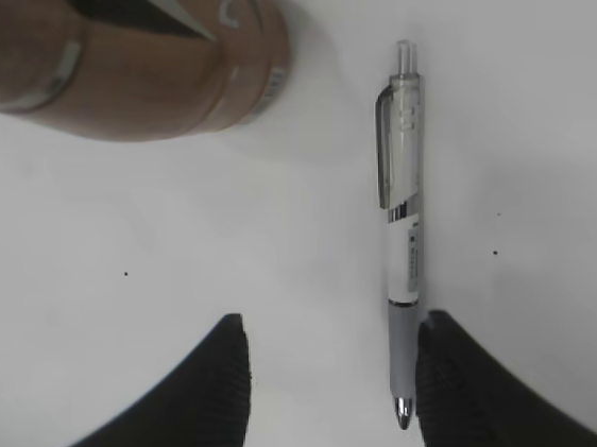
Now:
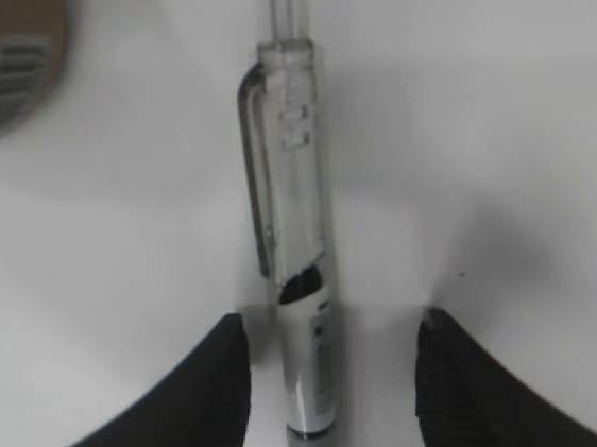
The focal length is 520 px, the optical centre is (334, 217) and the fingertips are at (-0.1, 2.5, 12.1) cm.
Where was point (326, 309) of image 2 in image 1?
[417, 227]
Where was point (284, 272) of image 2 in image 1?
[393, 204]
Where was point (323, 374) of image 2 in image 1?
[413, 266]
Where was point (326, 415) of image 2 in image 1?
[414, 293]
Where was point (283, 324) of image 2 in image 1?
[390, 235]
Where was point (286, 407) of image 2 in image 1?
[388, 288]
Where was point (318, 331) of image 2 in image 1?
[412, 239]
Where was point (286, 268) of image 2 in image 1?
[394, 201]
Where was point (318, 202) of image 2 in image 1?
[416, 162]
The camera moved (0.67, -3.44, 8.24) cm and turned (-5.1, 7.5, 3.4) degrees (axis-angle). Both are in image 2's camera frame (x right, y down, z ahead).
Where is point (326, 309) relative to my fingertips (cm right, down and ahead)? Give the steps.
Same point in image 1: (417, 227)
Lens distortion: small
Without the rotation = (417, 227) rotated by (5.1, -7.5, -3.4) degrees = (347, 178)
Parallax in y = 178 - 309 = -131 px
Pixels from centre = 178 - 217 = -39 px
Depth = (focal length × move down - pixels from centre × move ahead) / parallax = (520 × (-3.44) - (-39) × 8.24) / (-131) = (-1788.8 - (-321.36)) / (-131) = -1467.44 / (-131) = 11.2 cm
Right of the camera = (x - centre x) × depth / focal length = (326 - 334) × 11.2 / 520 = -0.2 cm
Down from the camera = (y - centre y) × depth / focal length = (309 - 217) × 11.2 / 520 = 2.0 cm
From the fingertips = (right, down, depth) - fingertips = (-0.2, 2.0, 11.2) - (-0.1, 2.5, 12.1) = (-0.1, -0.5, -0.9) cm
If I closed now, would that point be between the fingertips? yes
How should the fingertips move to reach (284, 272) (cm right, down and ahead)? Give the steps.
Same point in image 1: (393, 204)
Lens distortion: small
Without the rotation = (393, 204) rotated by (5.1, -7.5, -3.4) degrees = (323, 156)
Parallax in y = 156 - 272 = -116 px
Pixels from centre = 156 - 217 = -61 px
Depth = (focal length × move down - pixels from centre × move ahead) / parallax = (520 × (-3.44) - (-61) × 8.24) / (-116) = (-1788.8 - (-502.64)) / (-116) = -1286.16 / (-116) = 11.1 cm
Right of the camera = (x - centre x) × depth / focal length = (284 - 334) × 11.1 / 520 = -1.1 cm
Down from the camera = (y - centre y) × depth / focal length = (272 - 217) × 11.1 / 520 = 1.2 cm
From the fingertips = (right, down, depth) - fingertips = (-1.1, 1.2, 11.1) - (-0.1, 2.5, 12.1) = (-1.0, -1.3, -1.0) cm
If I closed now, would that point be between the fingertips? maybe
